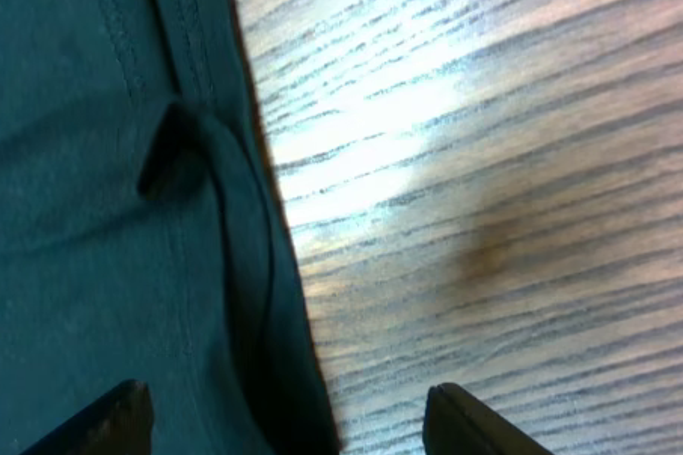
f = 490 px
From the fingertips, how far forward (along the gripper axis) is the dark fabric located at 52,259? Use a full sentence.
The fingertips would come level with the dark fabric located at 52,259 after a forward move of 7.3 centimeters.
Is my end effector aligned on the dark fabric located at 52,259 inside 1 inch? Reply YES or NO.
NO
